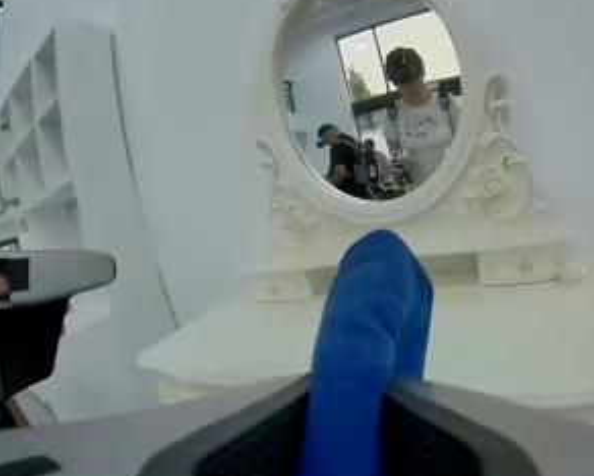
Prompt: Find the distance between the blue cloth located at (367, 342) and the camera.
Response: ~9.7 centimetres.

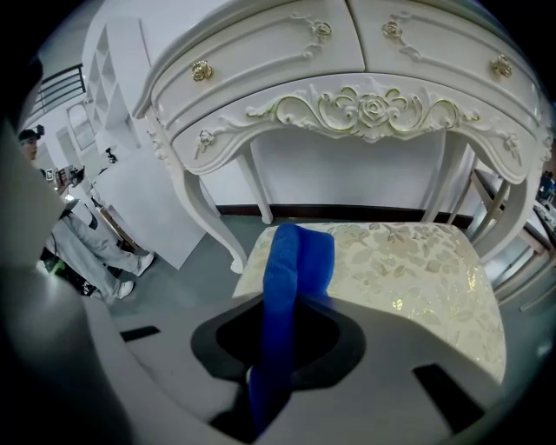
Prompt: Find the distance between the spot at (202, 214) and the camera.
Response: ~37.6 centimetres.

